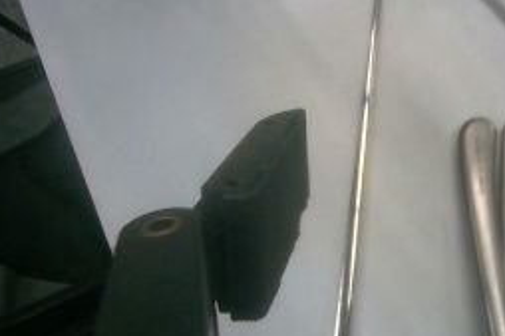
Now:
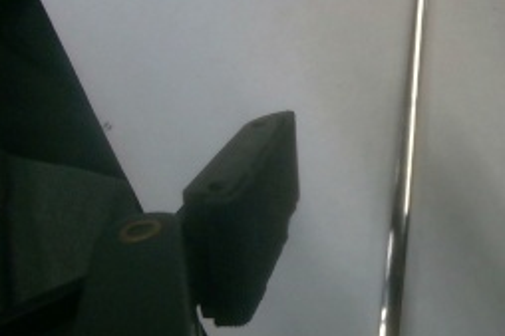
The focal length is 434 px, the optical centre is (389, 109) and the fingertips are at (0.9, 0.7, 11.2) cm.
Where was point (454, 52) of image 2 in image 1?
[386, 186]
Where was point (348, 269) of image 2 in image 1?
out of view
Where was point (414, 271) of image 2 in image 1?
out of view
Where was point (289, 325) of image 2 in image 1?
out of view
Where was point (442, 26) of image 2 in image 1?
[377, 166]
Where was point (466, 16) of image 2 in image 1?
[394, 159]
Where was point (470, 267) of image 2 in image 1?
out of view
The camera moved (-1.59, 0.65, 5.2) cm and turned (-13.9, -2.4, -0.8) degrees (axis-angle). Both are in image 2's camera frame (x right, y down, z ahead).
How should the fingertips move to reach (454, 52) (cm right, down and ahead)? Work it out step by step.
In image 1: (386, 186)
Lens distortion: small
Without the rotation = (386, 186) rotated by (13.9, 2.4, 0.8) degrees = (404, 80)
Shift in x = 404 - 454 = -50 px
Pixels from centre = 404 - 389 = 15 px
Depth = (focal length * move right - pixels from centre * move ahead) / shift = (434 * (-1.59) - 15 * 5.2) / (-50) = (-690.06 - 78) / (-50) = -768.06 / (-50) = 15.4 cm
Right of the camera = (x - centre x) * depth / focal length = (454 - 389) * 15.4 / 434 = 2.3 cm
Down from the camera = (y - centre y) * depth / focal length = (52 - 109) * 15.4 / 434 = -2.0 cm
Offset = (right, down, depth) - fingertips = (2.3, -2.0, 15.4) - (0.9, 0.7, 11.2) = (1.4, -2.7, 4.2) cm
Between the fingers? no
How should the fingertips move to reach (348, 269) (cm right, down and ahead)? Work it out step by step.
In image 1: out of view, so can't triangulate
Estimated depth ≈ 13.7 cm
Right of the camera = (x - centre x) * depth / focal length = (348 - 389) * 13.7 / 434 = -1.3 cm
Down from the camera = (y - centre y) * depth / focal length = (269 - 109) * 13.7 / 434 = 5.1 cm
Offset = (right, down, depth) - fingertips = (-1.3, 5.1, 13.7) - (0.9, 0.7, 11.2) = (-2.2, 4.4, 2.5) cm
Between the fingers? no
